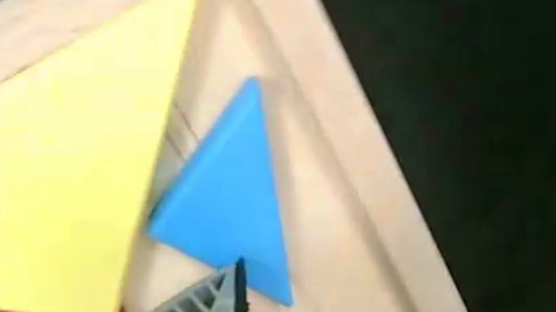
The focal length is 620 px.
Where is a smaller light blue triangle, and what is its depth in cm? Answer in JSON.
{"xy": [216, 215], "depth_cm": 12.1}
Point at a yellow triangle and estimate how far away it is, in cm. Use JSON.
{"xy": [6, 208], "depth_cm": 11.1}
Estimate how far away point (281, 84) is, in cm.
11.5
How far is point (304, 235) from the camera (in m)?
0.131
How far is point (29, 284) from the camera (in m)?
0.118
